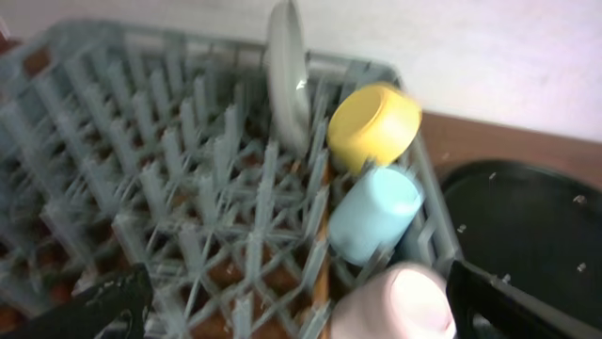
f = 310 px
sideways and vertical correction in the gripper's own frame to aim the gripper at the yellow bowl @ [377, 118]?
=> right 3.3 in, down 1.0 in
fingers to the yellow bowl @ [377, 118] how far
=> approximately 10.8 in
